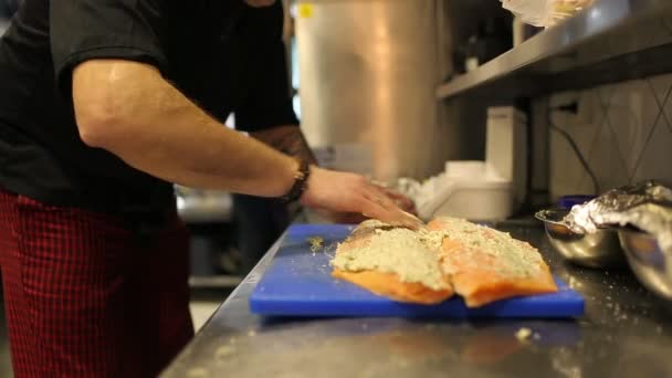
<question>Estimate depth: the blue cutting board. No need to be exact.</question>
<answer>Roughly 97 centimetres.</answer>
<question>Teleop here, how wide is the white container at pixel 483,177 so I can set the jaws? No need to be exact.</question>
<answer>Approximately 19 centimetres.</answer>
<question>the metal bowl at pixel 583,243 vs the white container at pixel 483,177, which is further away</question>
<answer>That would be the white container.</answer>
<question>What is the Euclidean distance between the white container at pixel 483,177 and the metal bowl at pixel 583,243? No need to be exact.</question>
<answer>60 centimetres or so.</answer>
